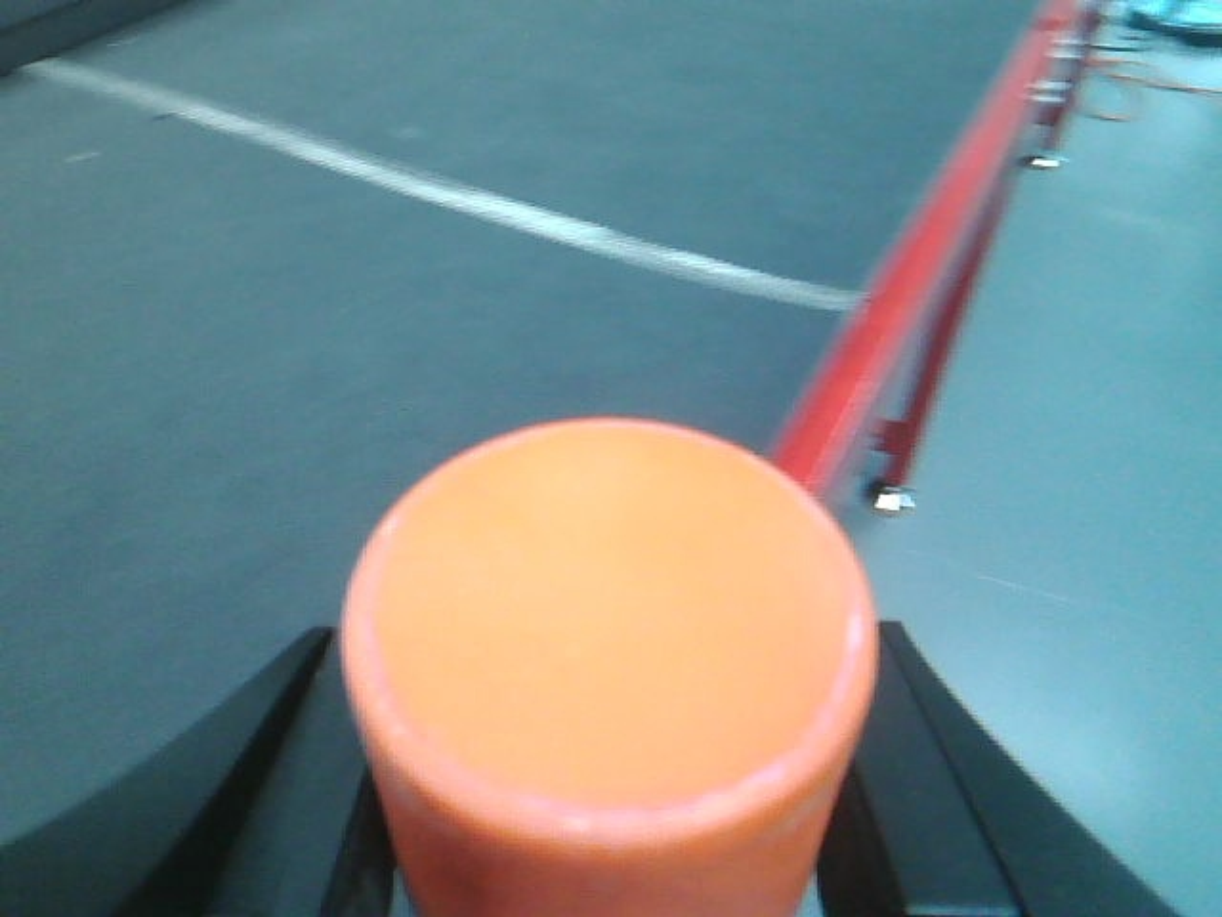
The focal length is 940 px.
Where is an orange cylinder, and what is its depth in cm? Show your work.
Position in the image: (608, 612)
Endpoints: (344, 667), (875, 667)
Apparent size = 875 - 344 = 531 px
Real size ≈ 4.7 cm
Depth = focal length * real size / apparent size = 940 * 4.7 / 531 = 8.3 cm
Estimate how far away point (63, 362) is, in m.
0.59
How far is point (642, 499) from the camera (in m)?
0.10
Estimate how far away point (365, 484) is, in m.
0.50
